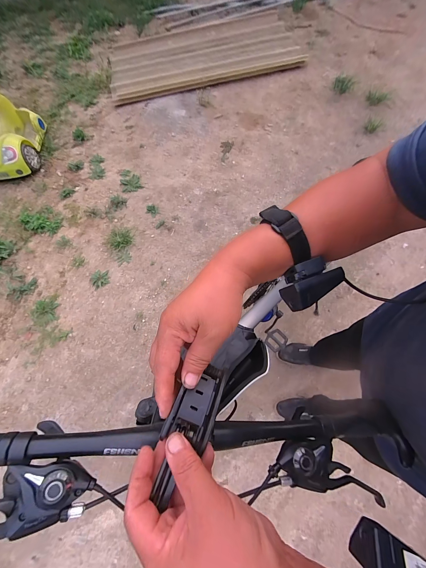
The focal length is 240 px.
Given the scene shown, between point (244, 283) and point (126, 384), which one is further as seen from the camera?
point (126, 384)

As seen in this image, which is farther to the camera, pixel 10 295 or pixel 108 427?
pixel 10 295

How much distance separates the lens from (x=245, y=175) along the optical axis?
1.634 metres

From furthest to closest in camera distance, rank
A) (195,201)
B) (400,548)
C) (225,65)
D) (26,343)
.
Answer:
(225,65) > (195,201) > (26,343) > (400,548)

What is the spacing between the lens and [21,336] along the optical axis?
4.188 ft

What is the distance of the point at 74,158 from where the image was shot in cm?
182.4

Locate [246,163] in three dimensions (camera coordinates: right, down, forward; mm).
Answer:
(235, -848, 1669)

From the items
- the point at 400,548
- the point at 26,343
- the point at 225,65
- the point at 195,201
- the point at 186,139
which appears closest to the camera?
the point at 400,548

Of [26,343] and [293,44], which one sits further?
[293,44]

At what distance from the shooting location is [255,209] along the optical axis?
150.4 centimetres

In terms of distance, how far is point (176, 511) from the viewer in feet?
0.649

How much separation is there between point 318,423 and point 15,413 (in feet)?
4.733

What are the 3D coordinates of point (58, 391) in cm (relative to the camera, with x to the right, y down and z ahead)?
(-76.7, 53.4, 117.6)

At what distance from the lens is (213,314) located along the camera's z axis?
8.67 inches

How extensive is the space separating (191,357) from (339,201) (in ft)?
0.704

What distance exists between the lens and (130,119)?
6.317 ft

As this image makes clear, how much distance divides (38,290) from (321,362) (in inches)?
62.48

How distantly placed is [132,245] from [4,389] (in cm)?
98.4

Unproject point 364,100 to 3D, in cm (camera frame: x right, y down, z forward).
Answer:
(109.5, -132.4, 171.0)

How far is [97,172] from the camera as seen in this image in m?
1.740

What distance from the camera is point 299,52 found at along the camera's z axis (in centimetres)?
185.6

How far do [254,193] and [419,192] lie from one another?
1.422m

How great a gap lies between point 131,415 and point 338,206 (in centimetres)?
125.2
